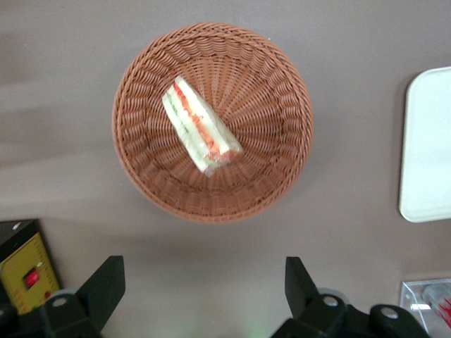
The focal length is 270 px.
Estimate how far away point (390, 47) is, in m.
0.411
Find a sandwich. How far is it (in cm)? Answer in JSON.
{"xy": [201, 124], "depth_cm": 35.0}
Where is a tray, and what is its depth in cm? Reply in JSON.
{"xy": [427, 146], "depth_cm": 46.1}
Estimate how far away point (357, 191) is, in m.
0.490
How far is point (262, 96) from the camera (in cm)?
42.1
